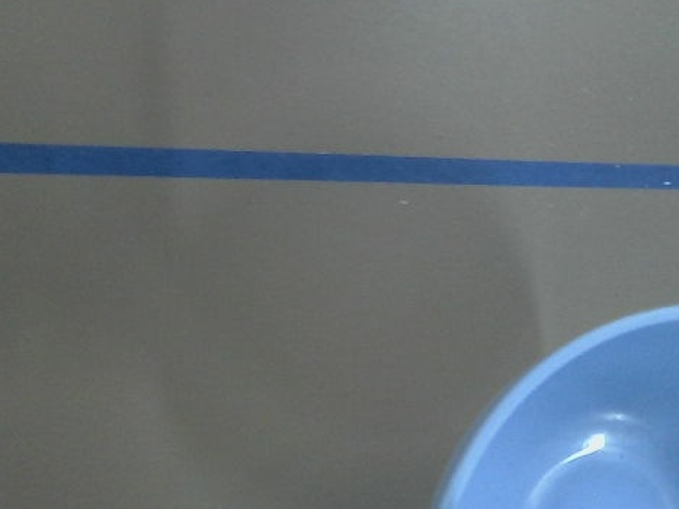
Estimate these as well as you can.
(1) Tell me how far into the scene the spot at [304, 342] sits, measured from the camera. No need to be exact.
Solution: Looks like 231 millimeters.
(2) Tell me how far into the scene the spot at [185, 495] sits, measured from the camera. No need to be exact.
Solution: Looks like 225 millimeters.
(3) Tell me how far into the scene the spot at [133, 487] sits, measured from the camera. No need to be exact.
Solution: Looks like 222 millimeters.
(4) Tell me how far into the scene the spot at [374, 79] sits, measured from the camera. No need to be exact.
Solution: Looks like 235 millimeters.
(5) Tell me how far into the scene the spot at [201, 413] sits, measured from the camera. No need to be exact.
Solution: Looks like 226 millimeters.
